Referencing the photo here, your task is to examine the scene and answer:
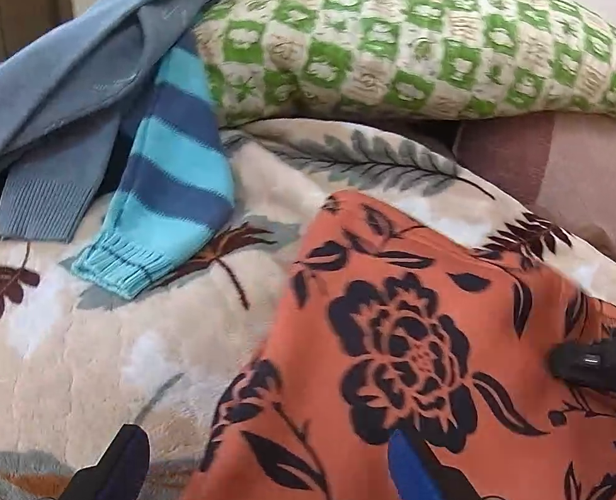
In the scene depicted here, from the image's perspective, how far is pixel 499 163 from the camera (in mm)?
413

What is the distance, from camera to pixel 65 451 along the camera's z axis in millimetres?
128

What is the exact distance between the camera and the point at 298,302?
0.511 feet

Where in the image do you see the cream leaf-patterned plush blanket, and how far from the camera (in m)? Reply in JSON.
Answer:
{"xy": [28, 347], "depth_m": 0.172}

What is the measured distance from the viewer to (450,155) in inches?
17.93

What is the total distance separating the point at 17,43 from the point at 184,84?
68.1 centimetres

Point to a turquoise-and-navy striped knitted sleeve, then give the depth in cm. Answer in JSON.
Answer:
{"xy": [166, 191], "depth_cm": 27.4}

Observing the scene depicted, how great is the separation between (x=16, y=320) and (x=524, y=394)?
0.287 metres

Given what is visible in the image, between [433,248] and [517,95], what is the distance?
24.0 cm

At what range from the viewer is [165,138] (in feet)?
0.935

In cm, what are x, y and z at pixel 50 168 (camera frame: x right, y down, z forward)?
(-21.1, -8.0, 26.9)

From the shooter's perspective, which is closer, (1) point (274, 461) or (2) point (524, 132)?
(1) point (274, 461)

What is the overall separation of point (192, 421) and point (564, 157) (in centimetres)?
45.4

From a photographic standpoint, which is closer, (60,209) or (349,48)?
(60,209)

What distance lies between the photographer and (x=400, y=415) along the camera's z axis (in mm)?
138

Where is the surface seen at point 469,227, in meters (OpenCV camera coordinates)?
(0.130, -0.023, 0.295)

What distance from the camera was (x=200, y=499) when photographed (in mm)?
86

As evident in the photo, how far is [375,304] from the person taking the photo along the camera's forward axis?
0.165 meters

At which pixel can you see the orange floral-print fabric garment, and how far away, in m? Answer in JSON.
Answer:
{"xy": [410, 363], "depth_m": 0.153}

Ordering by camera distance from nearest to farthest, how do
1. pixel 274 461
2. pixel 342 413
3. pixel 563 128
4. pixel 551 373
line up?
pixel 274 461, pixel 342 413, pixel 551 373, pixel 563 128
